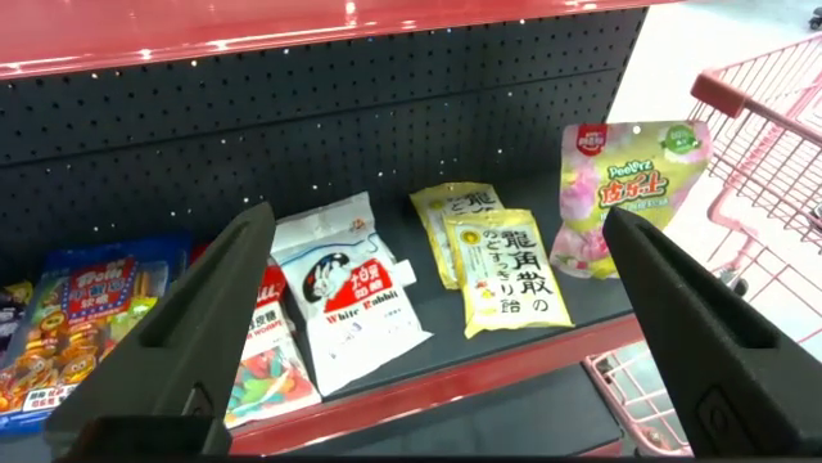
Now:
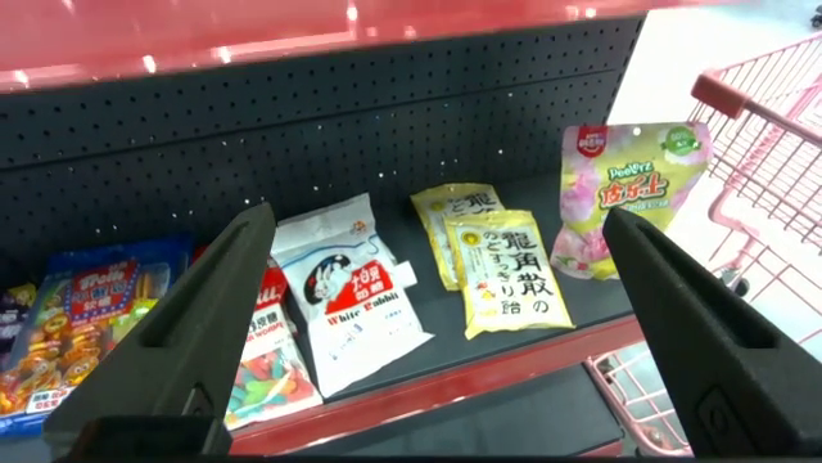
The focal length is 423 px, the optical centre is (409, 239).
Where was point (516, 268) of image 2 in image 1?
[516, 266]
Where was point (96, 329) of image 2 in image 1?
[94, 327]
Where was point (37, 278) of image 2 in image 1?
[34, 276]
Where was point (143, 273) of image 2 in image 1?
[141, 271]
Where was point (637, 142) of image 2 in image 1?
[637, 140]
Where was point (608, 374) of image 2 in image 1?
[607, 374]
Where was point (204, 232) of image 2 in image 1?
[203, 230]
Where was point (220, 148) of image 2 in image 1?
[219, 146]
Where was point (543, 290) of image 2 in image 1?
[543, 288]
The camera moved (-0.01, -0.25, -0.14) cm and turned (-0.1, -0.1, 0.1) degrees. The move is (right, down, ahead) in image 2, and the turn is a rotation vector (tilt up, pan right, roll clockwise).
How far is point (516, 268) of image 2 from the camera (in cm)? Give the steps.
Same point in image 1: (516, 266)
Lens distortion: small
With the camera's turn undone = (516, 266) rotated by (0.1, 0.1, -0.1) degrees = (517, 265)
Parallax in y = 265 - 268 = -3 px, too small to triangulate
Estimated depth ~ 54.1 cm
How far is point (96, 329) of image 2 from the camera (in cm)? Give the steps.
Same point in image 1: (94, 327)
Lens distortion: small
With the camera's turn undone = (94, 327) rotated by (0.1, 0.1, -0.1) degrees = (95, 327)
Parallax in y = 327 - 329 = -2 px, too small to triangulate
Estimated depth ~ 46.9 cm
